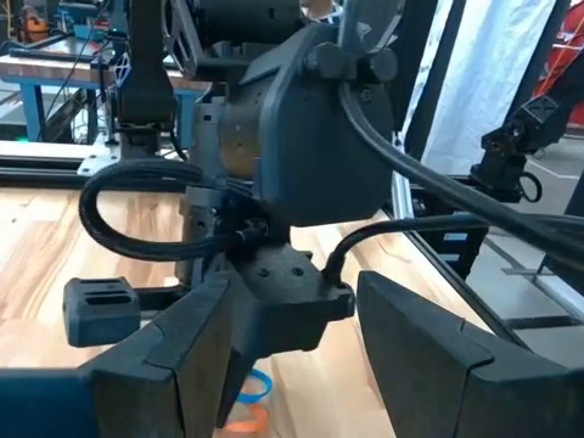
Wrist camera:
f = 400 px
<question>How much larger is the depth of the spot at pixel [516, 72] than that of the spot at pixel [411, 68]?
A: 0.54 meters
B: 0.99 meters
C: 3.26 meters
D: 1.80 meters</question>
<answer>D</answer>
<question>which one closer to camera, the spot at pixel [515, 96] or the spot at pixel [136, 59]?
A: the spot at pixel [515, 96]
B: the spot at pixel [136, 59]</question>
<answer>B</answer>
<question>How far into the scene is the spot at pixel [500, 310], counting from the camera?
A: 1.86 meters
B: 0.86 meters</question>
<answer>A</answer>
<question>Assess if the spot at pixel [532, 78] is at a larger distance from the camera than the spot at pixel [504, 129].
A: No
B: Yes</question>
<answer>B</answer>
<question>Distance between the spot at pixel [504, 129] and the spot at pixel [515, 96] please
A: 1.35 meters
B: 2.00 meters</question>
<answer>B</answer>
